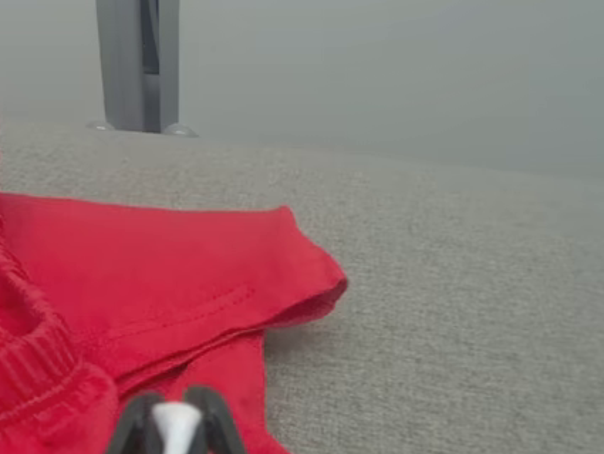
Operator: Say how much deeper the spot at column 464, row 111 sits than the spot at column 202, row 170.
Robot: 32.0 centimeters.
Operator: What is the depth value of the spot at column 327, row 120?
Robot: 66.4 centimeters.
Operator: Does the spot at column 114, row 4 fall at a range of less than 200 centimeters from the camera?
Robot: Yes.
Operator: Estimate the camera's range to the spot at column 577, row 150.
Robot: 65.4 centimeters.
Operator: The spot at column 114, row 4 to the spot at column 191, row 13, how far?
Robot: 6.7 centimeters.
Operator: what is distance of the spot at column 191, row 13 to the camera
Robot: 62.9 centimeters.
